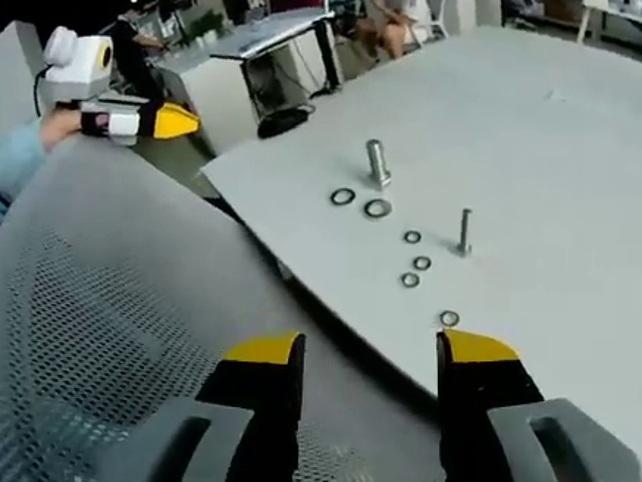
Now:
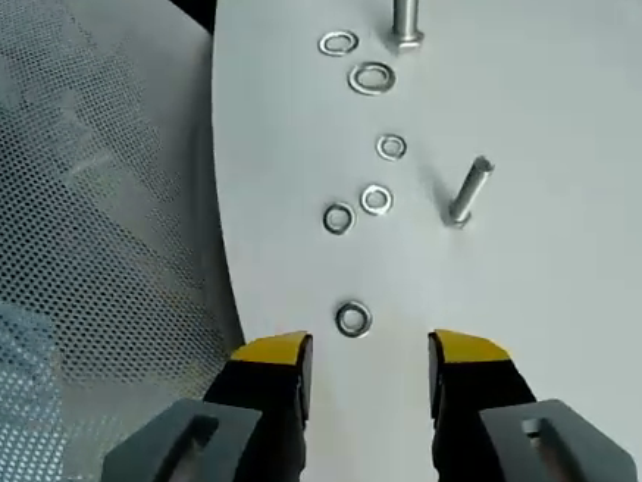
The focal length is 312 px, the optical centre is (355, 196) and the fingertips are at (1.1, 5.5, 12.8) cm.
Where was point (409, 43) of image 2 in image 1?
[385, 180]
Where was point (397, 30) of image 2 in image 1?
[376, 176]
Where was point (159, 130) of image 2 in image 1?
[238, 292]
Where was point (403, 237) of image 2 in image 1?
[447, 273]
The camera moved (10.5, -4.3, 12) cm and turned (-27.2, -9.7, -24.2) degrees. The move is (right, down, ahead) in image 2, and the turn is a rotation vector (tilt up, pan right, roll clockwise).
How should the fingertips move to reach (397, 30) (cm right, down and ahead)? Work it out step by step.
Match in image 1: (376, 176)
Lens distortion: large, but it mostly cancels out here
Corrected for the turn = (376, 176) rotated by (27.2, 9.7, 24.2) degrees = (480, 37)
Parallax in x = 480 - 397 = 83 px
Pixels from centre = 480 - 355 = 125 px
Depth = (focal length × move right - pixels from centre × move ahead) / parallax = (312 × 10.5 - 125 × 12) / 83 = (3276 - 1500) / 83 = 1776 / 83 = 21.4 cm
Right of the camera ≈ 3.2 cm
Down from the camera ≈ -12.8 cm
From the fingertips = (right, down, depth) - fingertips = (3.2, -12.8, 21.4) - (1.1, 5.5, 12.8) = (2.1, -18.3, 8.6) cm
If I closed now, would that point be between the fingertips? no
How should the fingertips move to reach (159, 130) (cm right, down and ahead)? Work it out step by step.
Match in image 1: (238, 292)
Lens distortion: too large to triangulate
Depth ≈ 21.8 cm
Right of the camera ≈ -16.3 cm
Down from the camera ≈ -5.5 cm
From the fingertips = (right, down, depth) - fingertips = (-16.3, -5.5, 21.8) - (1.1, 5.5, 12.8) = (-17.4, -11.0, 9.0) cm
If I closed now, would that point be between the fingertips? no
